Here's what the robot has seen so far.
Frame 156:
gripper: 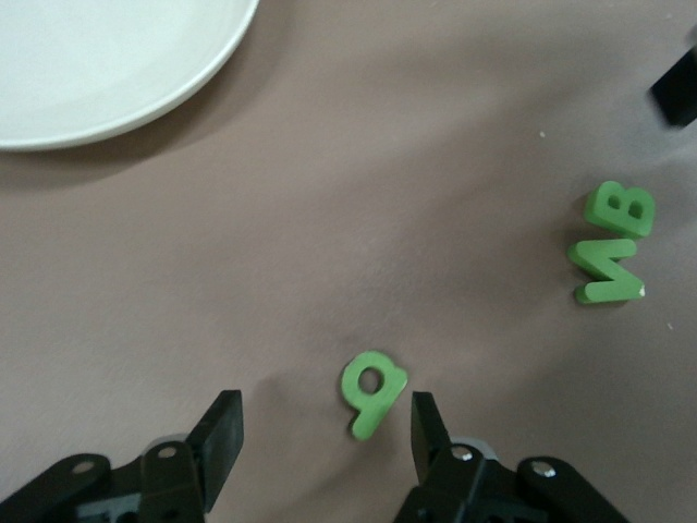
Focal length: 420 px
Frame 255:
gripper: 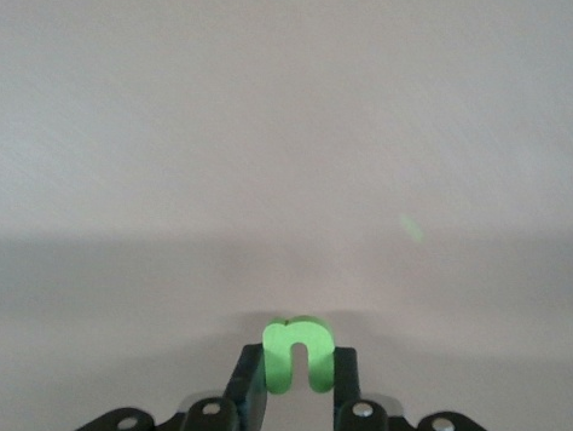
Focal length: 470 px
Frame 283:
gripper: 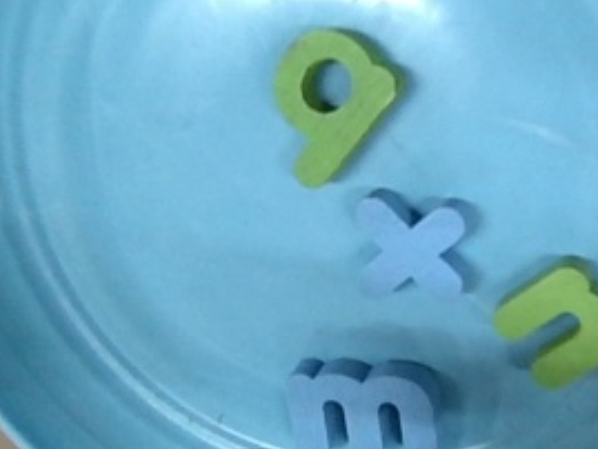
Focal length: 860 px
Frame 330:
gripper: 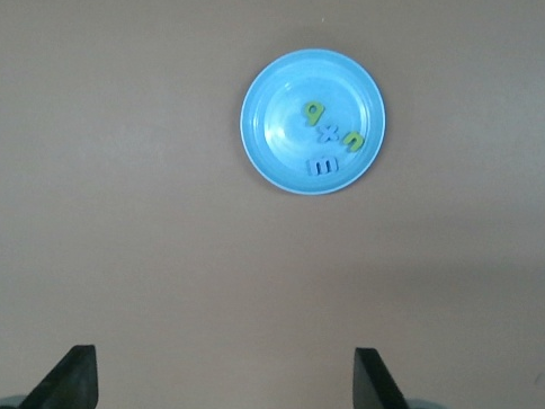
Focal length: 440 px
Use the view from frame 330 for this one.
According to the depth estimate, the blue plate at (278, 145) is 634 mm from the camera.
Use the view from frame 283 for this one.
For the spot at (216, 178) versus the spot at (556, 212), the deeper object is the spot at (216, 178).
